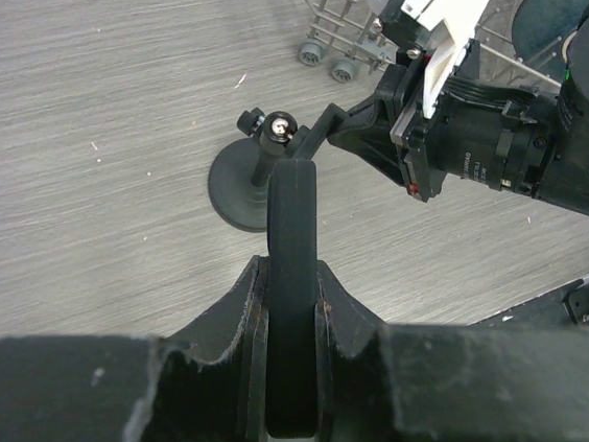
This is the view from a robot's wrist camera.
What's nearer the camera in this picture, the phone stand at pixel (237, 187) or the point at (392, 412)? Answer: The point at (392, 412)
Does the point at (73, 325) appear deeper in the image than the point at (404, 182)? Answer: Yep
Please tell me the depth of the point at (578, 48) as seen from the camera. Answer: About 14.0 centimetres
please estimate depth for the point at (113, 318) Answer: About 43.0 centimetres
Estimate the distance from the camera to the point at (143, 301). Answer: About 43.9 centimetres
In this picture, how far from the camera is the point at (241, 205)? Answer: About 45.8 centimetres
